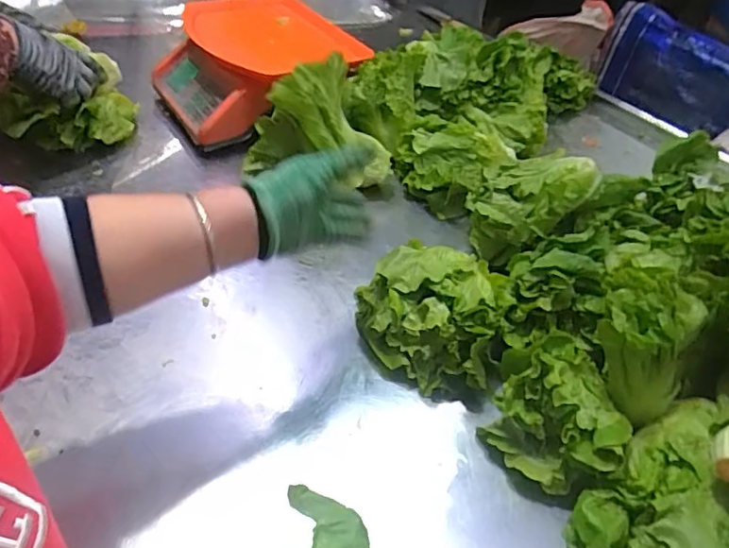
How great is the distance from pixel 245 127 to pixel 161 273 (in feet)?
1.604

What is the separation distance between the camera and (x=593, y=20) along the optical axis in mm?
1754

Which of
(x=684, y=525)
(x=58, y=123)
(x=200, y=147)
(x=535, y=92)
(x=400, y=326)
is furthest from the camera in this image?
(x=535, y=92)

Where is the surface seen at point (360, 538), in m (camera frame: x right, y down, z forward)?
(-0.003, 0.212, 0.458)

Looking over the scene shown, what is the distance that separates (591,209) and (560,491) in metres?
0.359

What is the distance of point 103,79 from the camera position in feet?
2.731

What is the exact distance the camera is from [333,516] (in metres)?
0.467

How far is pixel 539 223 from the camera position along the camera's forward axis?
2.139 feet

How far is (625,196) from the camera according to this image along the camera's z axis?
0.694 m

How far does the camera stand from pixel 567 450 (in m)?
0.471

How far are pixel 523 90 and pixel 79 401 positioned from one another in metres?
0.781

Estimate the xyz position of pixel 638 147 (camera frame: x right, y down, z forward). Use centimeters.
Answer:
(48.5, -22.3, 101.0)

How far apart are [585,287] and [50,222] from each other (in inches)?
18.46

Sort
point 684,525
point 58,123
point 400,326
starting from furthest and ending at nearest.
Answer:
point 58,123
point 400,326
point 684,525

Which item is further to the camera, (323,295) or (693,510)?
(323,295)

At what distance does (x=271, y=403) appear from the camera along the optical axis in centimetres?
55.1

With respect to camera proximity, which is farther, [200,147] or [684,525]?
[200,147]

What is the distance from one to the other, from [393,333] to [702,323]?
0.274m

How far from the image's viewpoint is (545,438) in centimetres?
49.0

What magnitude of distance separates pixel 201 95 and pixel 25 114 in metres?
0.244

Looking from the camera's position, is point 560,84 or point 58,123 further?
point 560,84

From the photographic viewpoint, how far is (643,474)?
45.1 centimetres

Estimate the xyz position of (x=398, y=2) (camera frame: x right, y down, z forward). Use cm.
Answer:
(8.5, -69.2, 145.7)
